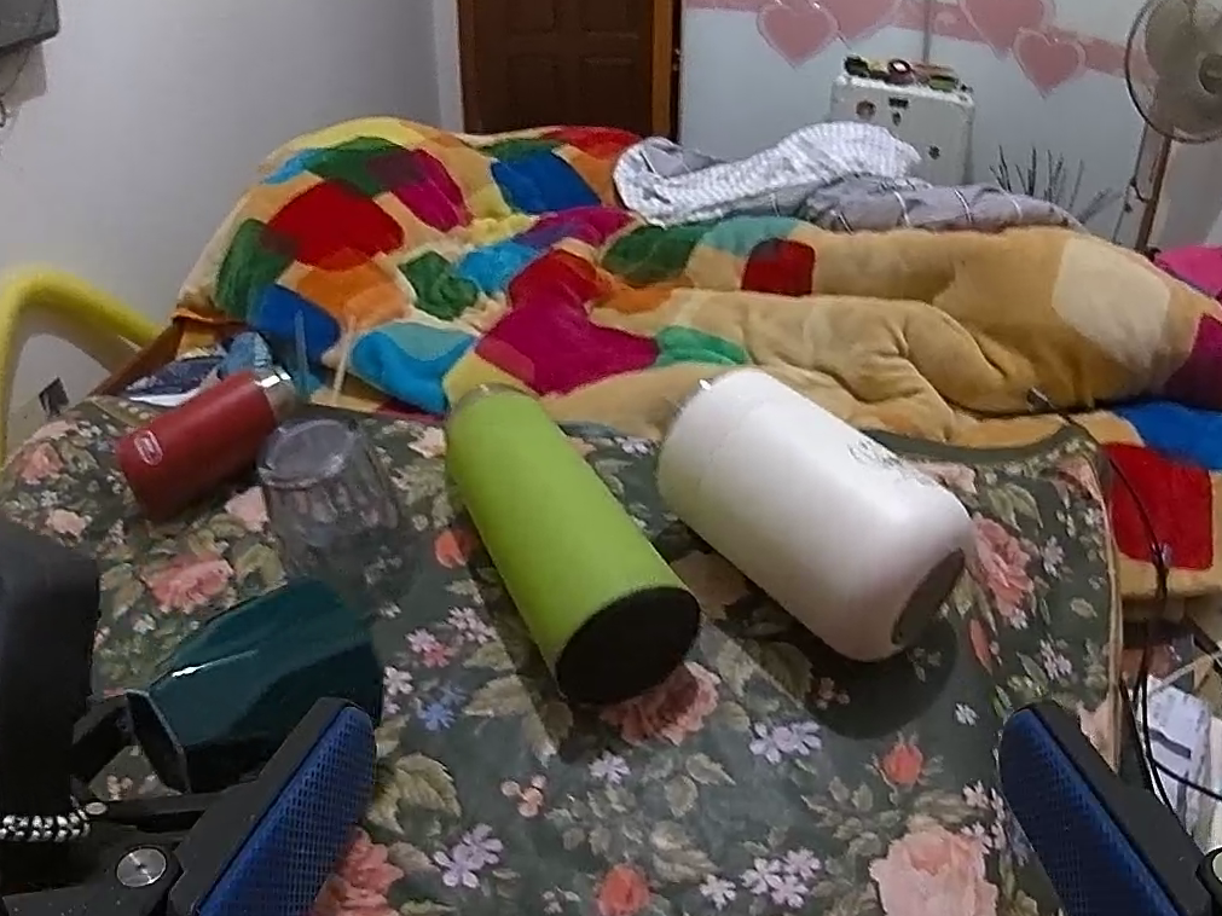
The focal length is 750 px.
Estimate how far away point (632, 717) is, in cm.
30.5
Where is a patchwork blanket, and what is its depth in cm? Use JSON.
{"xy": [411, 260], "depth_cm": 81.2}
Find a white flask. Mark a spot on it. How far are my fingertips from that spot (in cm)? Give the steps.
Where the fingertips would meet: pixel (686, 706), depth ≈ 12.9 cm
White flask: pixel (855, 538), depth ≈ 28.1 cm
Ahead = object depth - fingertip depth = 28.1 - 12.9 = 15.2 cm
Right of the fingertips ≈ 6.6 cm
Down from the fingertips ≈ -2.2 cm
Distance = √(ahead² + right² + down²) = √(15.2² + 6.6² + (-2.2)²) = 16.7 cm
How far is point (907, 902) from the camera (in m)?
0.24
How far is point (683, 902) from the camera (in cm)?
24.4
